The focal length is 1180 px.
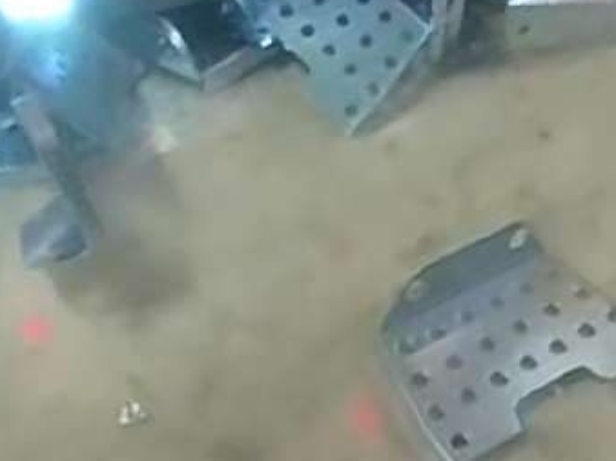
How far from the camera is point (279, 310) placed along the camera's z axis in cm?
32.6

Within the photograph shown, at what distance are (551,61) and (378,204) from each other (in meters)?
0.091

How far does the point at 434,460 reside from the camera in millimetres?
294

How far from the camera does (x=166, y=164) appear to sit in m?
0.365

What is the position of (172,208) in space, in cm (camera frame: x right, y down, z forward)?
(-4.0, -0.6, 35.2)

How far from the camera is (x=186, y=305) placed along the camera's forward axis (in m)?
0.329

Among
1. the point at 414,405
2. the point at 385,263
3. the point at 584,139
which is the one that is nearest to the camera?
the point at 414,405

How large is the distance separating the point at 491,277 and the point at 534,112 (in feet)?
0.251

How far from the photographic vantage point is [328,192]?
1.169 feet

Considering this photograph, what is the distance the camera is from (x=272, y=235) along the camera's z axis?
0.344 m

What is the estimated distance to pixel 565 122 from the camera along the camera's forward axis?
376mm

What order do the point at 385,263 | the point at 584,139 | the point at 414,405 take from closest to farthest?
the point at 414,405 < the point at 385,263 < the point at 584,139

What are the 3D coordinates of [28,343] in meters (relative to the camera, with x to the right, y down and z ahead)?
(-0.076, 0.031, 0.323)

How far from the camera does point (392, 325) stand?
0.317 metres

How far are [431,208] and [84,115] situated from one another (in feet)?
0.370

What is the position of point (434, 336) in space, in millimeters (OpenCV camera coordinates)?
(34, 28, 314)

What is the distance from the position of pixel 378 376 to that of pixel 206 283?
0.058 meters

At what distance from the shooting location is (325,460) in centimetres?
29.5

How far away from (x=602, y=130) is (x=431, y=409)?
4.87 inches

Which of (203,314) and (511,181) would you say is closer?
(203,314)

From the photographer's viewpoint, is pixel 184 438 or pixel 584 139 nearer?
pixel 184 438

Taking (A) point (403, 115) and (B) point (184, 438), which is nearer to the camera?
(B) point (184, 438)

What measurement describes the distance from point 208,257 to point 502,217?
0.088m
